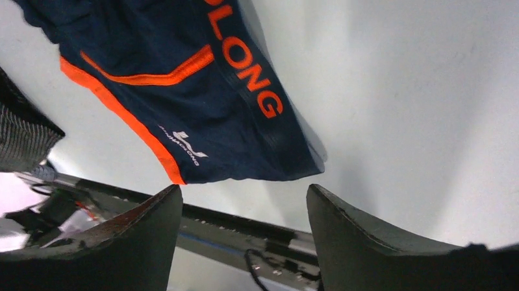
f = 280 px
is the navy cloth at x=139, y=35 left of the jaws
Yes or no?
Yes.

Would moving the gripper 4.2 cm in its pointing direction leave it still before the navy cloth at x=139, y=35? Yes or no?
Yes.

